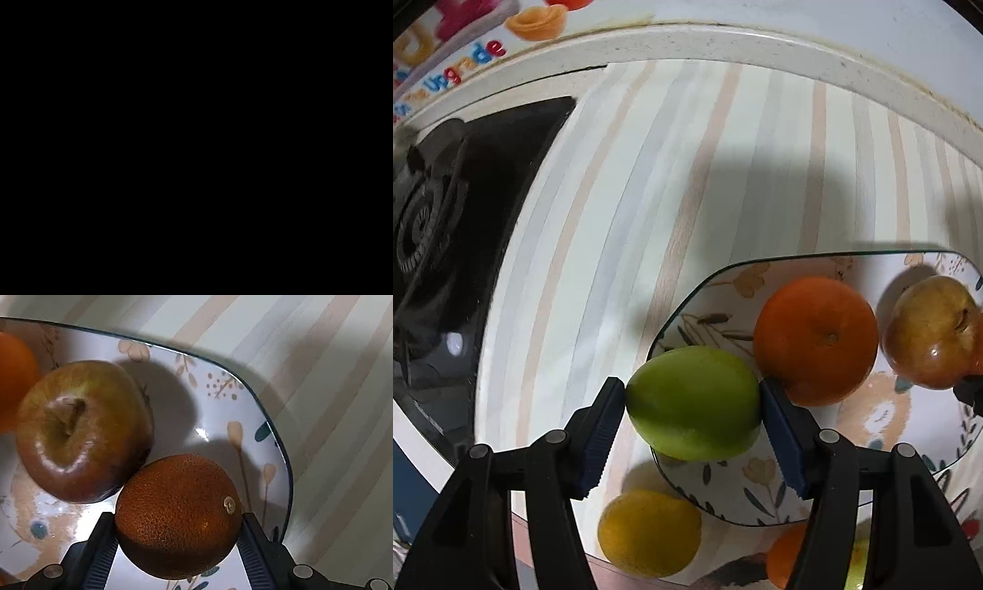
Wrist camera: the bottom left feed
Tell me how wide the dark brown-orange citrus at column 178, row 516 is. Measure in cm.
Roughly 5.0 cm
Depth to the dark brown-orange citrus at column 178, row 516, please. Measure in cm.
Roughly 9.2 cm
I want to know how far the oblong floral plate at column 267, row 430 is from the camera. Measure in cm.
Roughly 12.3 cm
